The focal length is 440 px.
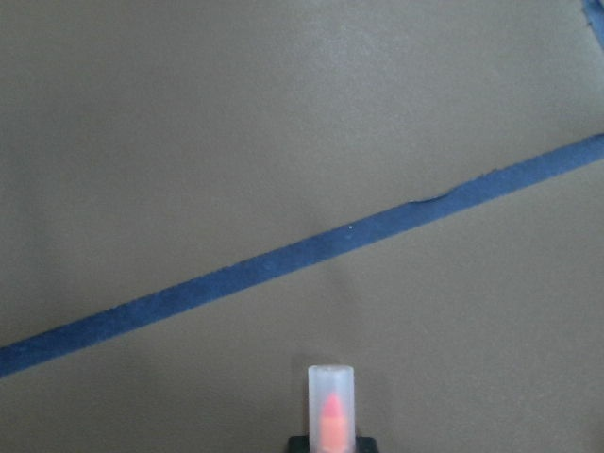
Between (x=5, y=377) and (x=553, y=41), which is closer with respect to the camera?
(x=5, y=377)

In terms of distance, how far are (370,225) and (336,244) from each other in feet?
0.050

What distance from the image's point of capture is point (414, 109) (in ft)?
0.578

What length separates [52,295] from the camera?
0.518 feet

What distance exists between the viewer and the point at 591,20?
7.34 inches

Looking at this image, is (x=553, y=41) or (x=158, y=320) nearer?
(x=158, y=320)

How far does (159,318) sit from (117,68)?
9.9 cm

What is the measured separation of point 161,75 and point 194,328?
99 mm

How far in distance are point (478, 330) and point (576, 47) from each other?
0.127 m

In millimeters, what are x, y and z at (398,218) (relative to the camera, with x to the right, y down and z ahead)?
(37, -4, 169)

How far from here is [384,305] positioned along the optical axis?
0.164 m

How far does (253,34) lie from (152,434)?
0.156 meters

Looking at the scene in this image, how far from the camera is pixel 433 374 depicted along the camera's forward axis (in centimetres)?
16.1

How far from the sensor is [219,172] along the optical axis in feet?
0.551

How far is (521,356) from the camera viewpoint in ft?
0.537

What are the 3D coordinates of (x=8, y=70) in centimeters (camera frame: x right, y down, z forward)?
(-11.4, -6.2, 16.9)

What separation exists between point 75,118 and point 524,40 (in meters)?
0.184

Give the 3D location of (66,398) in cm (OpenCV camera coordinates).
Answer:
(-8.2, 5.9, 15.3)

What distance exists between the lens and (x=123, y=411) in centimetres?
15.3

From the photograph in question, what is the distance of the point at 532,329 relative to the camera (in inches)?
6.51
